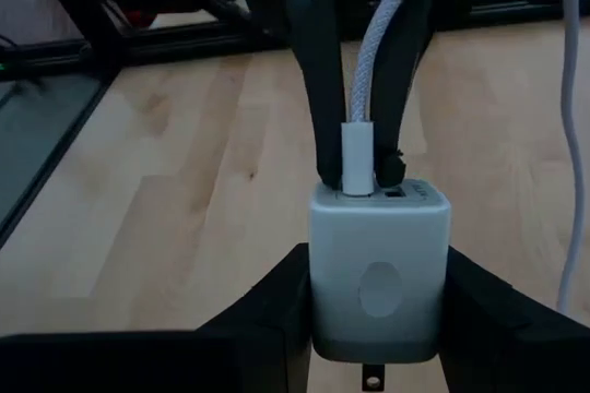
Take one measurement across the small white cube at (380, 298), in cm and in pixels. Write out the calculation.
True size ~ 4.0 cm
Edges: (380, 190), (380, 362)
Size in the image = 362 - 190 = 172 px
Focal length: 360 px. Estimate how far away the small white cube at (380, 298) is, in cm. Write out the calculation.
Distance from the camera = focal length * true size / size in the image = 360 * 4.0 / 172 = 8.4 cm
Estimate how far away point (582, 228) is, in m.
0.29
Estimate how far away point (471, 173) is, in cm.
33.8
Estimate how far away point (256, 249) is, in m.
0.32
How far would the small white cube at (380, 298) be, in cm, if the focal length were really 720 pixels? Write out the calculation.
Distance from the camera = focal length * true size / size in the image = 720 * 4.0 / 172 = 16.7 cm
